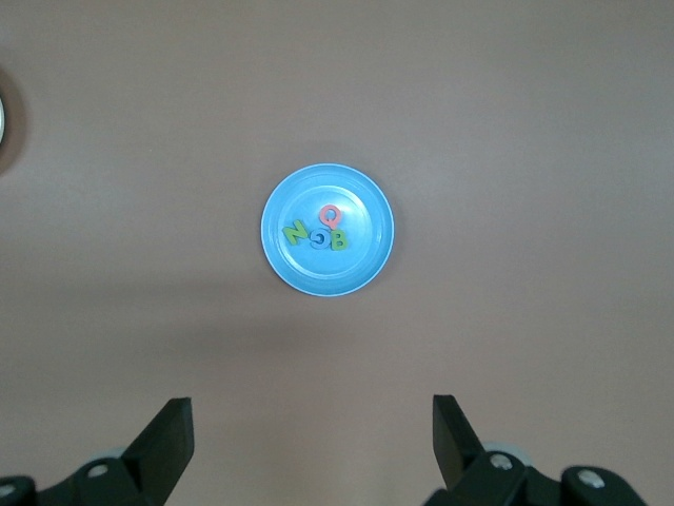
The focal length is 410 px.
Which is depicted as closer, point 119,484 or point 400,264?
point 119,484

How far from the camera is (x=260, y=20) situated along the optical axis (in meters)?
0.60

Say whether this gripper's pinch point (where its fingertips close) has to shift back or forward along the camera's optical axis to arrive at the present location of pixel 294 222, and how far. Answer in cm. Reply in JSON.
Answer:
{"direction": "forward", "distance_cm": 45.6}

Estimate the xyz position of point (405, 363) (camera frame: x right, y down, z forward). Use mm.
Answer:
(105, 172, 647)

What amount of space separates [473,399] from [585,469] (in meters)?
0.60

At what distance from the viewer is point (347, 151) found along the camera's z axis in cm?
61.8

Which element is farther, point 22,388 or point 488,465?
point 22,388

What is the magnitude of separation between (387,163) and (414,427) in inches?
16.61

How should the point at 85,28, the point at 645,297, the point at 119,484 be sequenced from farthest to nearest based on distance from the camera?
the point at 645,297 > the point at 85,28 > the point at 119,484

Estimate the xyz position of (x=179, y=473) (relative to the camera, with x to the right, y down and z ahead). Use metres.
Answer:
(-0.053, 0.073, 0.135)

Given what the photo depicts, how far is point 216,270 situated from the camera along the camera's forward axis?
63.3 centimetres

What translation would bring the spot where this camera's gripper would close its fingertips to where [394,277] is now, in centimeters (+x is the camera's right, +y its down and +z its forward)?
(9.6, -2.4, 47.2)

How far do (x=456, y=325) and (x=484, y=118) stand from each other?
32.1cm

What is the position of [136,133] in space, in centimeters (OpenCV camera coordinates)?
(-30.8, -18.4, 61.4)

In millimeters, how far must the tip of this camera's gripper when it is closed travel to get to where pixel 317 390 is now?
512

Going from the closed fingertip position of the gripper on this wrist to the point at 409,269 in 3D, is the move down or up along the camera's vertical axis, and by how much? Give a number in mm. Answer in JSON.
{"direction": "up", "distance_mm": 37}

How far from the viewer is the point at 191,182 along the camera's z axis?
621mm

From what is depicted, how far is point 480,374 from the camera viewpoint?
649 millimetres

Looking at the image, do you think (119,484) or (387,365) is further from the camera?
(387,365)

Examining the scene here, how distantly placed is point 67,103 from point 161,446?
668mm

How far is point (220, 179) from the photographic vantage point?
2.036 ft

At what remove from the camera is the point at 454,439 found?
0.390 ft

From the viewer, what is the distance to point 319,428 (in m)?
0.66

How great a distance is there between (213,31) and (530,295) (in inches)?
24.81

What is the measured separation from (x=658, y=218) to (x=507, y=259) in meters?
0.24

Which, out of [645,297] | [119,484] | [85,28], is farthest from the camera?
[645,297]

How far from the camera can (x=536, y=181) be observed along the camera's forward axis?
0.62m
